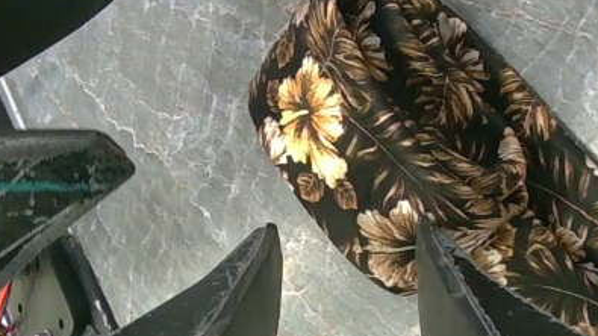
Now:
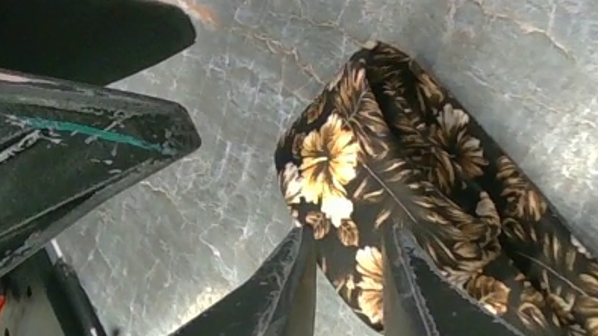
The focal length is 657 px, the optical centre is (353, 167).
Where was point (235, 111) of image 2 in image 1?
[220, 61]
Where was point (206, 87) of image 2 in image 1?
[192, 39]
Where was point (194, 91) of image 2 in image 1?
[181, 45]
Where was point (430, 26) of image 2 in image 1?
out of view
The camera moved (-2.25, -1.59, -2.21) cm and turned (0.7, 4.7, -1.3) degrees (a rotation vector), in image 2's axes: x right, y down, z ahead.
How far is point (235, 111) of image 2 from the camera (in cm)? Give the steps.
Same point in image 1: (220, 61)
Lens distortion: small
Without the rotation = (220, 61) rotated by (-0.7, -4.7, 1.3) degrees = (166, 64)
Parallax in x = 166 - 235 = -69 px
Pixels from centre = 166 - 353 = -187 px
Depth = (focal length * move right - pixels from centre * move ahead) / parallax = (657 * (-2.25) - (-187) * (-2.21)) / (-69) = (-1478.25 - 413.27) / (-69) = -1891.52 / (-69) = 27.4 cm
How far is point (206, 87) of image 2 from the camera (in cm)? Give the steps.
Same point in image 1: (192, 39)
Lens distortion: small
Without the rotation = (192, 39) rotated by (-0.7, -4.7, 1.3) degrees = (137, 40)
Parallax in x = 137 - 206 = -69 px
Pixels from centre = 137 - 353 = -216 px
Depth = (focal length * move right - pixels from centre * move ahead) / parallax = (657 * (-2.25) - (-216) * (-2.21)) / (-69) = (-1478.25 - 477.36) / (-69) = -1955.61 / (-69) = 28.3 cm
